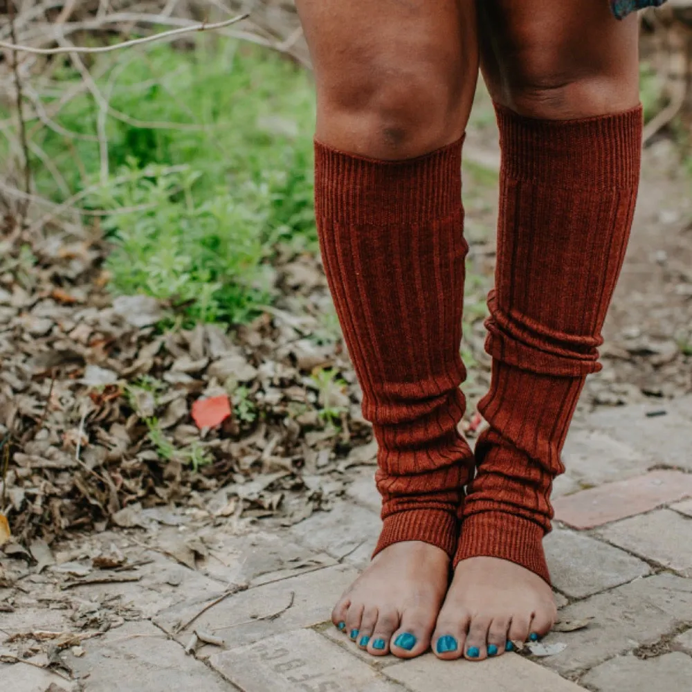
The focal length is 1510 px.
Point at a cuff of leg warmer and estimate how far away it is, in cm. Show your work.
Location: (503, 540)
Opposite edges: (461, 529), (544, 553)
Apparent span = √((544 - 461)² + (553 - 529)²) = 86 px
Physical span ≈ 8.0 cm
Distance = focal length × physical span / apparent span = 1510 × 8.0 / 86 = 140.5 cm
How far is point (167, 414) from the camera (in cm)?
181.5
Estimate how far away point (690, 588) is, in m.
1.416
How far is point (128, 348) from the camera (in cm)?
194.1
